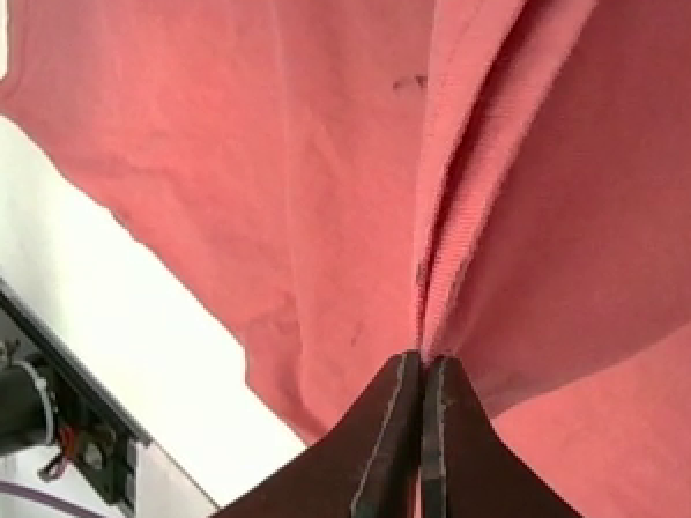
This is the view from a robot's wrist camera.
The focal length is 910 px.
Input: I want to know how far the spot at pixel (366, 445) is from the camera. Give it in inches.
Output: ~4.1 inches
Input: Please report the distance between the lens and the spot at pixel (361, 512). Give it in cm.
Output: ~8.5 centimetres
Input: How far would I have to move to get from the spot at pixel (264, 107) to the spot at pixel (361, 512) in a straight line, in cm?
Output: ~36.1 centimetres
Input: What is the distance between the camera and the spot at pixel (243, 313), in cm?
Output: ~46.6 centimetres
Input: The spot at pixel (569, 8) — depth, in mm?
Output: ~151 millimetres
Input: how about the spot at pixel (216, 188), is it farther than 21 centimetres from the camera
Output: yes
